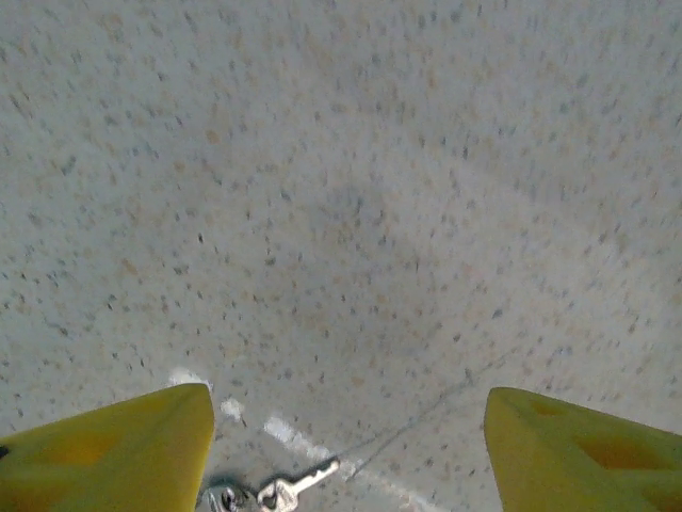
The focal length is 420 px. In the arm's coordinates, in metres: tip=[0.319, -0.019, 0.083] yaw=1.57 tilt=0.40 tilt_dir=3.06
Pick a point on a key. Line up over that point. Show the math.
Key: pixel (280, 491)
Going straight down, the gripper lands at: (342, 327)
Error right in the picture ≈ -0.025 m
Error up in the picture ≈ -0.069 m
Picture right, in the arm's axes = (cos(yaw), sin(yaw)) = (cos(1.57), sin(1.57)) = (0.001, 1.000)
Picture up, in the arm's axes = (-sin(yaw), cos(yaw)) = (-1.000, 0.001)
Move = error right * picture right + error up * picture up = -0.025 * (0.001, 1.000) + (-0.069) * (-1.000, 0.001) = (0.069, -0.025) m
Target = tip + move = (0.319, -0.019) + (0.069, -0.025) = (0.388, -0.044) m
Distance to move = sqrt(0.069^2 + (-0.025)^2) = 0.073 m
Lined up already (within 0.02 m)? 0.073 >= 0.02, so no
